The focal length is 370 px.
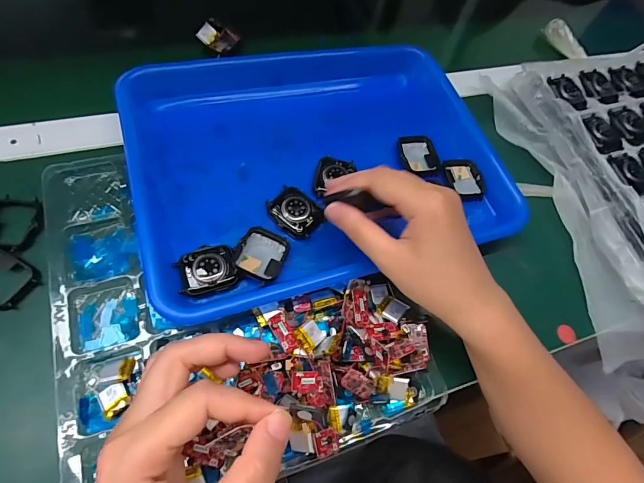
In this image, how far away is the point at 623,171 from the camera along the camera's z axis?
355 millimetres

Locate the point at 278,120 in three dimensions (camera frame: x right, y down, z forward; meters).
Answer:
(-0.042, -0.119, 0.364)

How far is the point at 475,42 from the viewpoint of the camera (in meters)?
0.92

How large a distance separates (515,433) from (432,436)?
0.24 meters

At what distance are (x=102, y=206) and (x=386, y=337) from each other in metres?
0.26

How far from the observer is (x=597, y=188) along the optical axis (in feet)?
1.20

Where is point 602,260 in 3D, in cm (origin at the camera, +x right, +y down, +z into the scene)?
(27.1, 1.9, 35.9)

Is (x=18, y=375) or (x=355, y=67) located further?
(x=355, y=67)

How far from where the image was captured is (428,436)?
489mm

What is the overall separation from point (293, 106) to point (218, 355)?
27.2cm

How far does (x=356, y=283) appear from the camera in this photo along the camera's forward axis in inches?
11.94

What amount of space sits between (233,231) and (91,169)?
144mm

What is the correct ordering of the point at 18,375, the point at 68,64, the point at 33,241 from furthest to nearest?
the point at 68,64 → the point at 33,241 → the point at 18,375

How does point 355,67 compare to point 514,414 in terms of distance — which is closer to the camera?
point 514,414

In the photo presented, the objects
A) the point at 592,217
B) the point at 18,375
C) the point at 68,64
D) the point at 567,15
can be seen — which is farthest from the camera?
the point at 567,15

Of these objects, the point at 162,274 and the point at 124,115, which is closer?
the point at 162,274

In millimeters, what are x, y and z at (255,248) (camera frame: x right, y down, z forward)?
(-53, 6, 298)

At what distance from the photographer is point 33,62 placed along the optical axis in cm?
76.1

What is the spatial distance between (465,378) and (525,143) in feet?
0.93

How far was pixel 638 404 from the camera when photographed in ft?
2.24

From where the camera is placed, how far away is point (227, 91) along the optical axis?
36.3 centimetres

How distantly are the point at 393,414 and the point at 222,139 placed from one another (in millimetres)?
271

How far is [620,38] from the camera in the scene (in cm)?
95.9
